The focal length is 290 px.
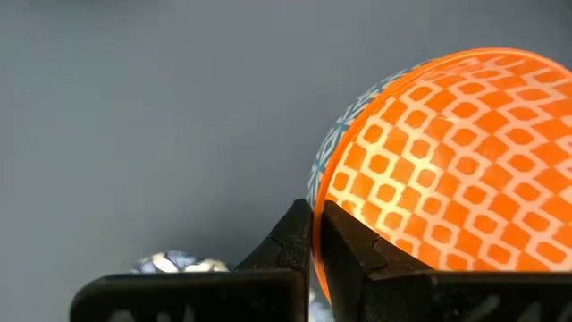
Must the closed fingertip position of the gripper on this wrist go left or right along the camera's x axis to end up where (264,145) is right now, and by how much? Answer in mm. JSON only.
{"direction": "left", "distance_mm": 27}

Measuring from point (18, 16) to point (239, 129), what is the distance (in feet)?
0.557

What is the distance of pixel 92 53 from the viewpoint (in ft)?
0.653

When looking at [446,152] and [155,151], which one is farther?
[155,151]

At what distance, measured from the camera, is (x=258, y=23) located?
19.5 centimetres

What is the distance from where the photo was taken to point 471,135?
0.138m

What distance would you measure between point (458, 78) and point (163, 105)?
0.178 meters

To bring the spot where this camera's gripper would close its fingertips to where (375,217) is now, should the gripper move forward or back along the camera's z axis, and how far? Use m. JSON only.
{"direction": "forward", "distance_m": 0.040}

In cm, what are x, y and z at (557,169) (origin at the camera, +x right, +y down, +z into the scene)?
(11.8, 0.2, 12.5)

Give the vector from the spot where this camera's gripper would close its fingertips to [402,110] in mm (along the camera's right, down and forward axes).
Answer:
(42, -43, 22)

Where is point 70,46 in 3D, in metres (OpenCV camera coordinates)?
(-0.152, -0.081, 0.199)

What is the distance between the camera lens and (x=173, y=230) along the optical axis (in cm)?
21.1

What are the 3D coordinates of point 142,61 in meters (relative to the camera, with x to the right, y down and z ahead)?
(-0.101, -0.071, 0.199)

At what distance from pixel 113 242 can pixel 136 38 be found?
14.8cm

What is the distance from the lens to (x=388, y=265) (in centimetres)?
6.1

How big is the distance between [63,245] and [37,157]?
6.7cm

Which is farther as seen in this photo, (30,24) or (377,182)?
(30,24)

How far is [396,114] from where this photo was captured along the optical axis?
0.133 m

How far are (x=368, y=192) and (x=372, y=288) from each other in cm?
9.5

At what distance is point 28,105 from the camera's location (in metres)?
0.204

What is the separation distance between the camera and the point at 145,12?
196 millimetres

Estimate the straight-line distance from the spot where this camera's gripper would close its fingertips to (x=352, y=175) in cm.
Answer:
3.9

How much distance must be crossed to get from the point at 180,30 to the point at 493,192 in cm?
21.2

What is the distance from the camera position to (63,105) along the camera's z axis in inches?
8.00

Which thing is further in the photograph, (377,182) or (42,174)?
(42,174)
